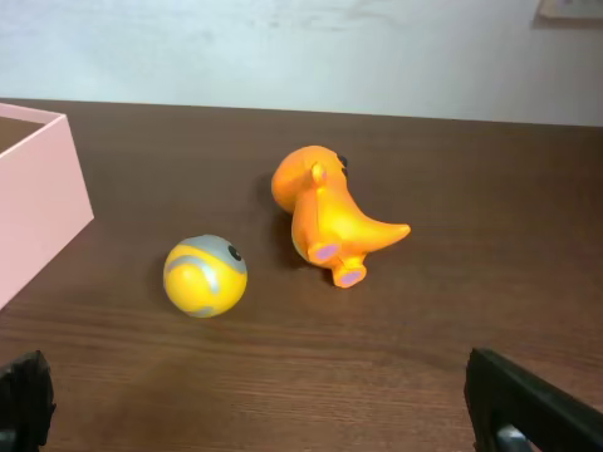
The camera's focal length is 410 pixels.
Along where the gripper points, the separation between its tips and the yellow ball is 16.6 cm.
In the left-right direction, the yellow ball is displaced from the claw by 3.0 cm to the left.
